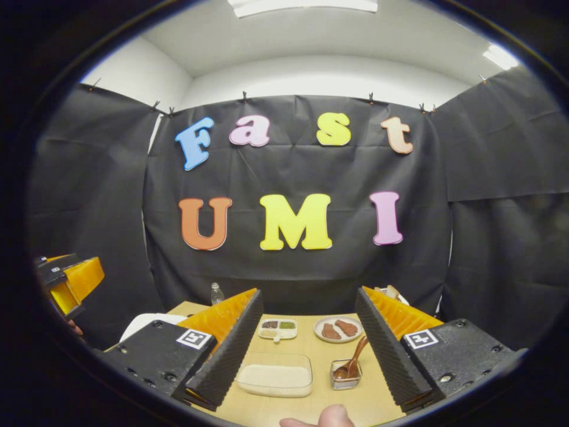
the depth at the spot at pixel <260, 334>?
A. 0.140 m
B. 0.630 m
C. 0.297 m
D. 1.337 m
B.
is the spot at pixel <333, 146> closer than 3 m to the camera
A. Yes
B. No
A.
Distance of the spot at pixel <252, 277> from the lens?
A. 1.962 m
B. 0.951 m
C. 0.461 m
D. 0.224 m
B.
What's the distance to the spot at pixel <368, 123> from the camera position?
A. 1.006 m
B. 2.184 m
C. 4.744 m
A.
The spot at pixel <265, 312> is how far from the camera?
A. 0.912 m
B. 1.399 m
A.
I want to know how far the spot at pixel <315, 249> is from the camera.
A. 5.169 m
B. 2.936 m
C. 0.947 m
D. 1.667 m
C.
